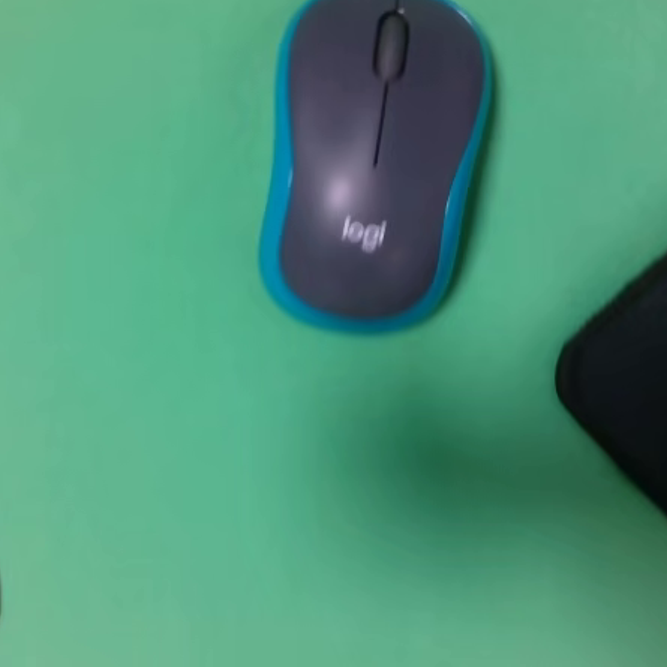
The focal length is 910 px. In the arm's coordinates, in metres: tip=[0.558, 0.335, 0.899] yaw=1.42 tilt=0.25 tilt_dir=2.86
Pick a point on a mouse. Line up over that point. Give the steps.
Mouse: at (385, 74)
Going straight down, the gripper lands at: (323, 326)
Error right in the image ≈ 0.016 m
Error up in the image ≈ 0.074 m
Image right, in the arm's axes = (cos(yaw), sin(yaw)) = (cos(1.42), sin(1.42)) = (0.150, 0.989)
Image up, in the arm's axes = (-sin(yaw), cos(yaw)) = (-0.989, 0.150)
Move = error right · image right + error up · image up = 0.016 · (0.150, 0.989) + 0.074 · (-0.989, 0.150) = (-0.071, 0.027) m
Target = tip + move = (0.558, 0.335) + (-0.071, 0.027) = (0.487, 0.362) m
Length of the move = √((-0.071)² + 0.027²) = 0.076 m
Already lined up (within 0.02 m)? 0.076 ≥ 0.02, so no
